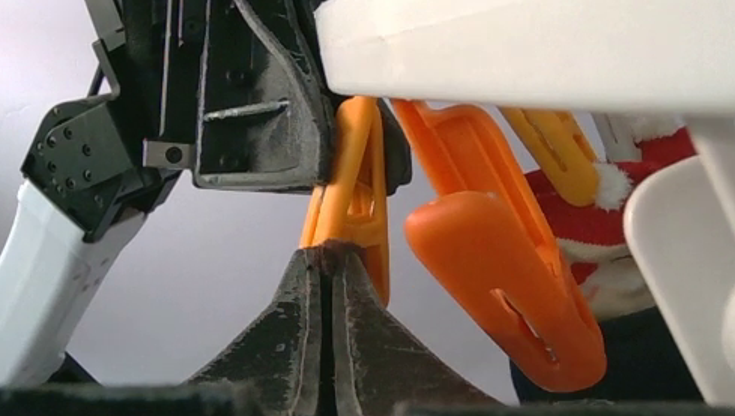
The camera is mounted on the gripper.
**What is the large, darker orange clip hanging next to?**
It is hanging next to a smaller, yellow-orange clip that is between the black grippers.

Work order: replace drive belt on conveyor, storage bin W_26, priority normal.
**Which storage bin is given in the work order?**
The storage bin is W_26.

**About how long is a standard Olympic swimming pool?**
50 metres

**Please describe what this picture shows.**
A close-up view shows black robot grippers at a yellow-orange plastic clip, with a larger orange clip hanging beside it under a white plastic edge and a red and white fabric item in the background.

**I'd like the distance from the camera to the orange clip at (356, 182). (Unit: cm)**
~15.9 cm

